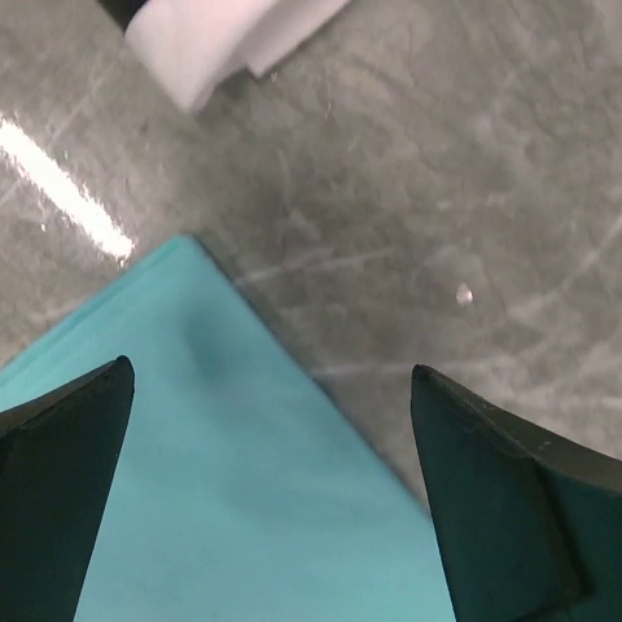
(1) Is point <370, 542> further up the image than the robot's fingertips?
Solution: No.
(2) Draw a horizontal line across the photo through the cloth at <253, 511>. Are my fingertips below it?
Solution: No.
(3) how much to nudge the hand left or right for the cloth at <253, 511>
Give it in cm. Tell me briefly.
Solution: 1.0 cm to the left, approximately.
